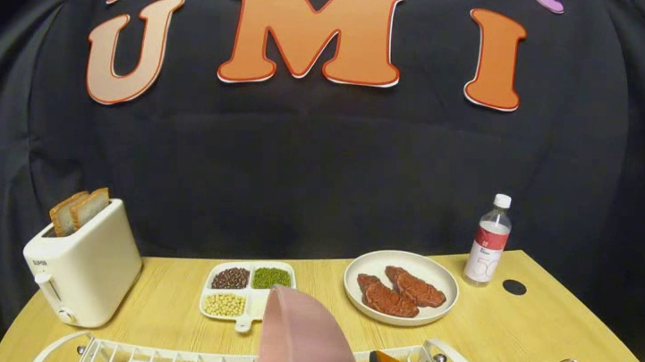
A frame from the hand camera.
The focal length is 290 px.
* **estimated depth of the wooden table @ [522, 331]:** 31.5 centimeters
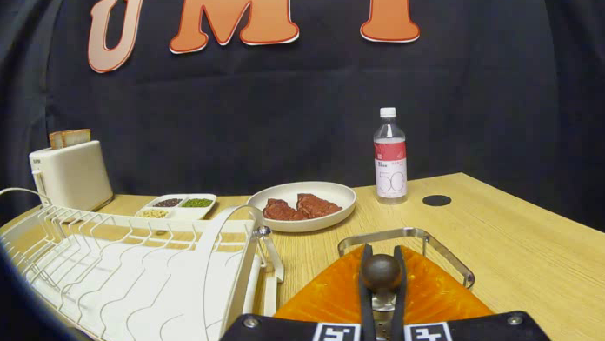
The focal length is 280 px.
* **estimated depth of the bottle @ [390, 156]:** 46.2 centimeters
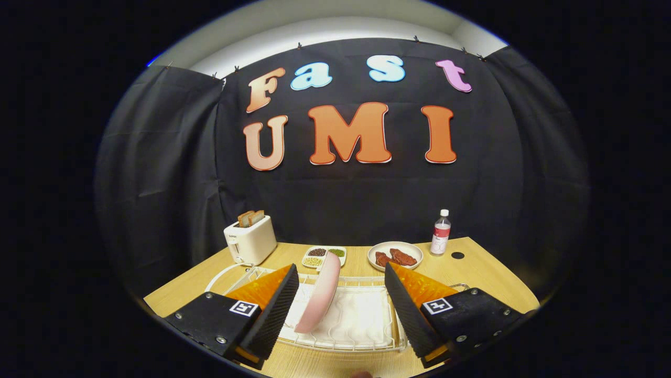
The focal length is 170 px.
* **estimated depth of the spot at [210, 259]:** 51.1 centimeters
